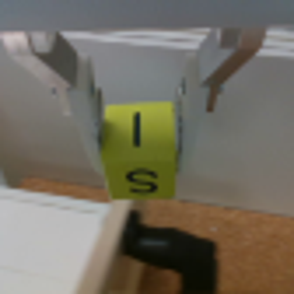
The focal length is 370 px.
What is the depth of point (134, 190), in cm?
23.0
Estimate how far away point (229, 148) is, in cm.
45.2
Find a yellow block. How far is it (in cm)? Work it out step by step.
Position in the image: (138, 152)
Endpoints: (103, 150), (173, 150)
Size in the image = 173 - 103 = 70 px
True size ≈ 3.8 cm
Depth = focal length * true size / size in the image = 370 * 3.8 / 70 = 20.1 cm
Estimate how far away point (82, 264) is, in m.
0.330
